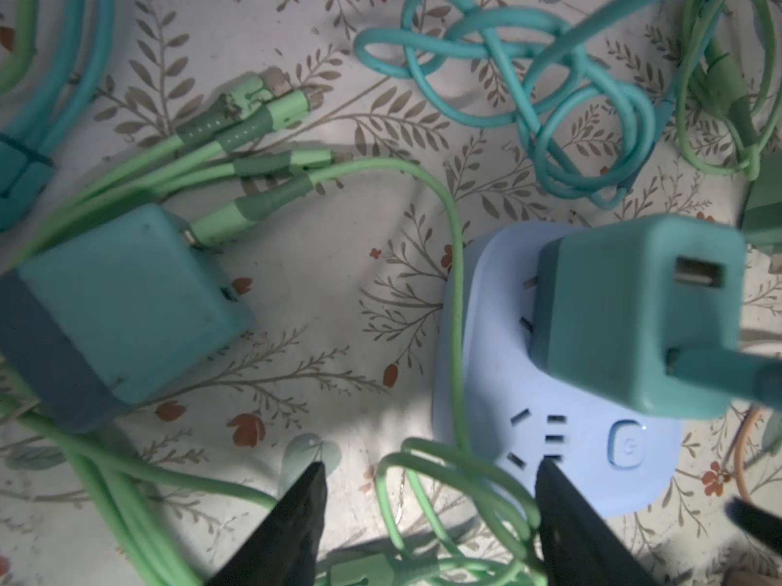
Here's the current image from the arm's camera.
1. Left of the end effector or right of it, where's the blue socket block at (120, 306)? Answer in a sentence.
Relative to the end effector, the blue socket block at (120, 306) falls on the left.
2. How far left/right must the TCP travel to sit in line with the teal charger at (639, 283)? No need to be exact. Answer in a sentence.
The left/right displacement of the teal charger at (639, 283) relative to the tool tip is 5 centimeters to the right.
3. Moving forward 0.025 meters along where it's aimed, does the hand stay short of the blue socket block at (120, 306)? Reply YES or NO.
NO.
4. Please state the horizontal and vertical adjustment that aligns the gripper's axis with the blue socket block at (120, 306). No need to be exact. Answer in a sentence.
In the tool frame, pointing the fingers straight at the blue socket block at (120, 306) calls for a shift of 8 centimeters to the left and 5 centimeters up.
